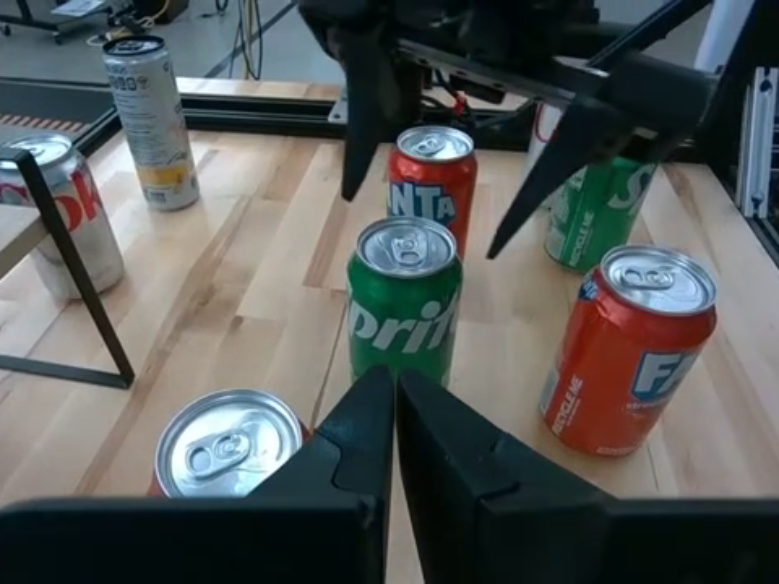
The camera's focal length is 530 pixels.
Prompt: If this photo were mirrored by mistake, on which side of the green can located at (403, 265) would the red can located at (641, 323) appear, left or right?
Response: left

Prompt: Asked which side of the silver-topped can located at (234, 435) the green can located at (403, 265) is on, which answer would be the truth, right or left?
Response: right

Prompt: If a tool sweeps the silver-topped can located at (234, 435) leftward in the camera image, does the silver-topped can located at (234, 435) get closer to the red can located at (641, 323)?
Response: no

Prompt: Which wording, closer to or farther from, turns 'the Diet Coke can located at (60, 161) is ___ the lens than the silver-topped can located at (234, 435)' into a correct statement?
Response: farther from

